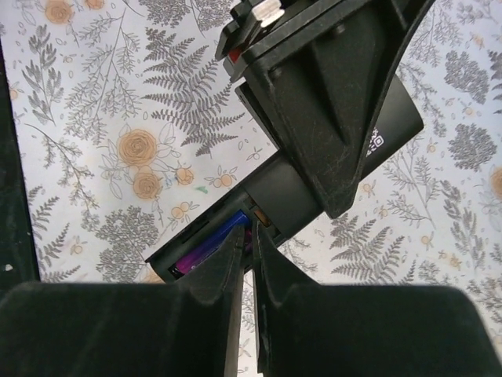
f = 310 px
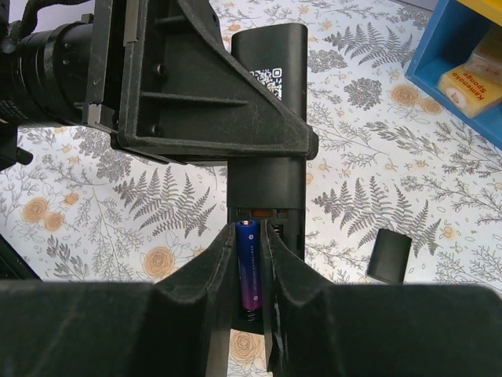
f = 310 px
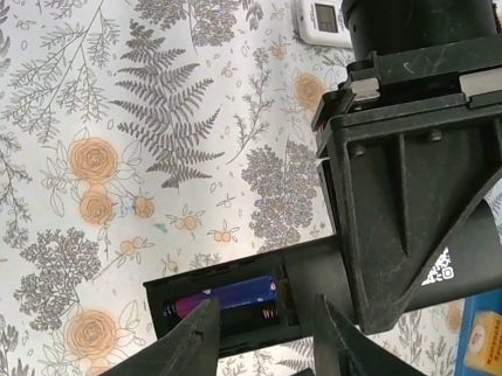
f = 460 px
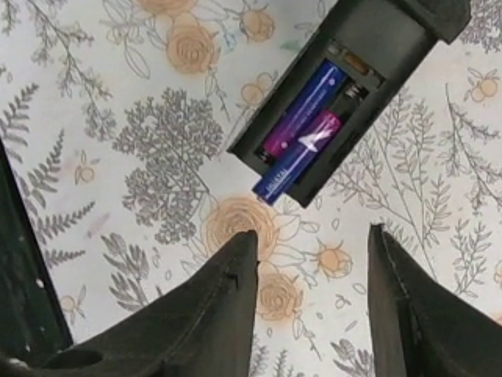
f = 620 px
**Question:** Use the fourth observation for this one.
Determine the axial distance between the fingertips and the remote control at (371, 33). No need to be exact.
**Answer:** 10 centimeters

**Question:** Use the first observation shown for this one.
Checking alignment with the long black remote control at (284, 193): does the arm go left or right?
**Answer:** right

